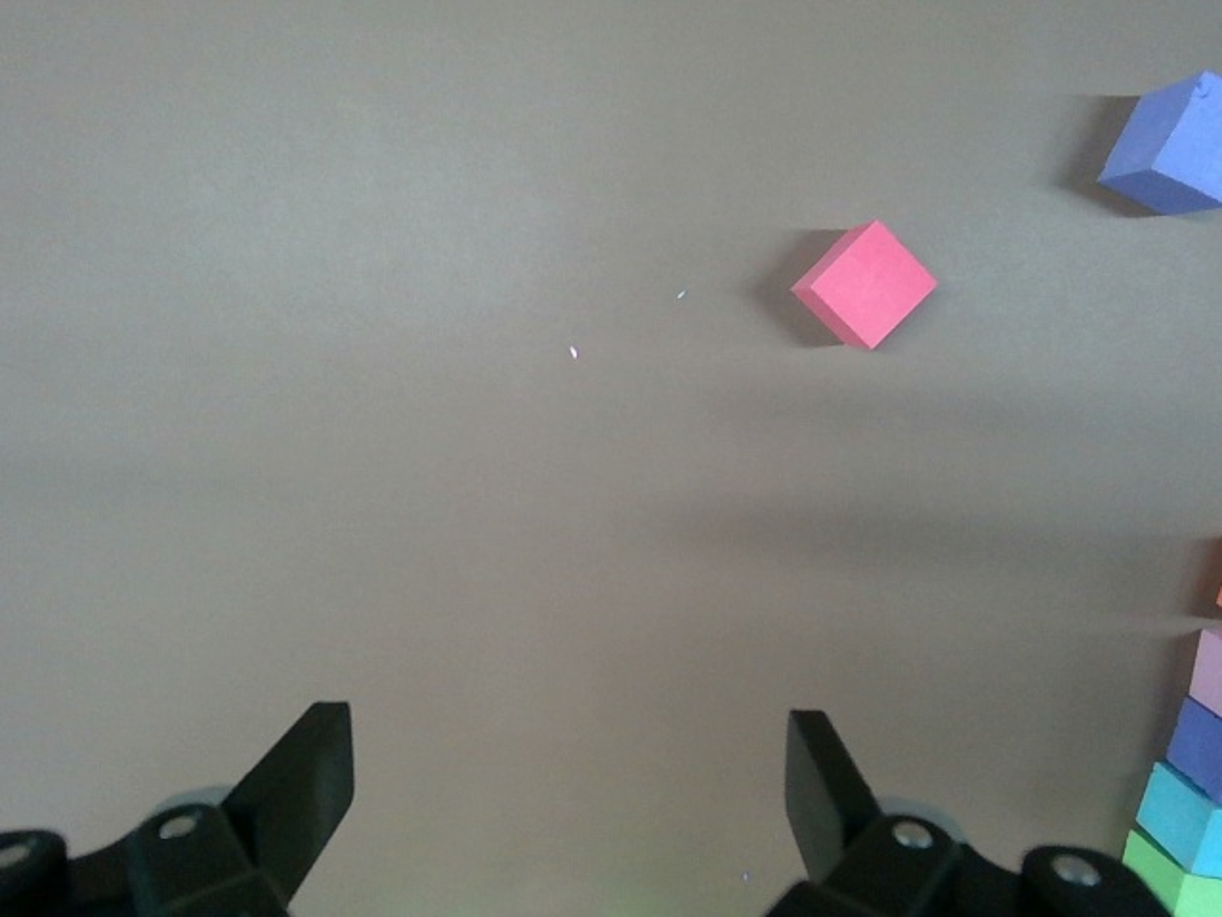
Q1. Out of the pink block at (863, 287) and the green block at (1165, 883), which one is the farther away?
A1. green block

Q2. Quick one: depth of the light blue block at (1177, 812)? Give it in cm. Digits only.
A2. 59.3

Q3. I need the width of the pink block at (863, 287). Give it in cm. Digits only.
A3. 6.9

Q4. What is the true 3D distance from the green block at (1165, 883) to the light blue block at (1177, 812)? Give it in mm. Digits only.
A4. 60

